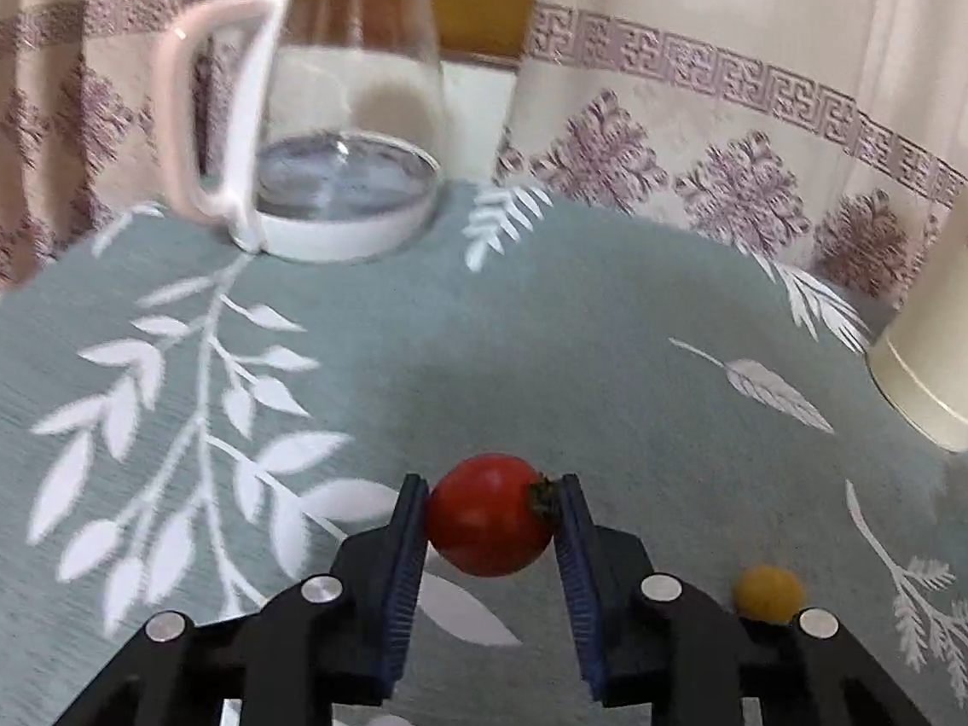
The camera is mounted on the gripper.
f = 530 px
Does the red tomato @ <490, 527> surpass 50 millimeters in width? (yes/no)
no
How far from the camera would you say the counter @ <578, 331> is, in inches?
11.3 inches
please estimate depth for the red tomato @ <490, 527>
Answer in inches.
4.3 inches
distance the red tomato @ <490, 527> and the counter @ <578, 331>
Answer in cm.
19.3 centimeters
